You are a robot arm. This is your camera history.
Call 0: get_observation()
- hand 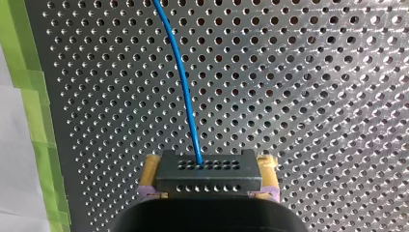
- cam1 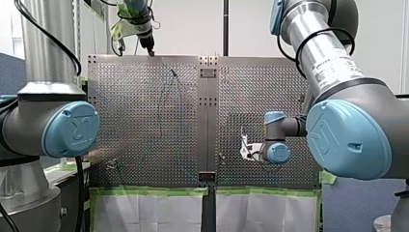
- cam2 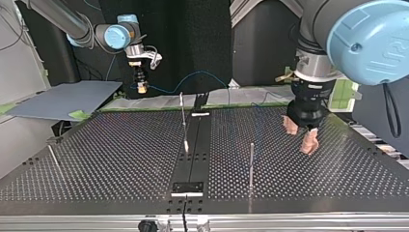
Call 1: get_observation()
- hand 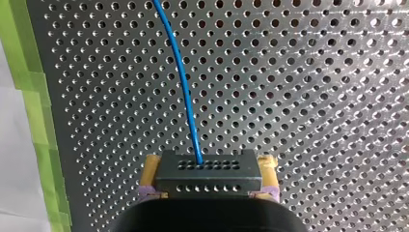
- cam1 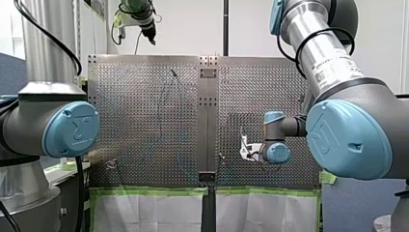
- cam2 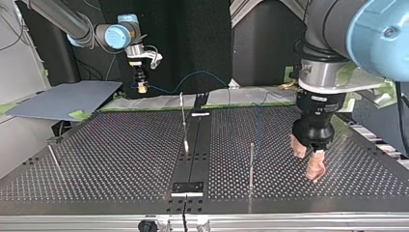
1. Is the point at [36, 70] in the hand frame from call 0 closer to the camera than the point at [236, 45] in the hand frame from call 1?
No
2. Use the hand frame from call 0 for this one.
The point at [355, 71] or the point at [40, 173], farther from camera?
The point at [40, 173]
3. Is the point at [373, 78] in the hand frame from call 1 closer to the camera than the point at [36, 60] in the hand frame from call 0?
Yes
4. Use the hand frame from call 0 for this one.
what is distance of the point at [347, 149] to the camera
355 mm
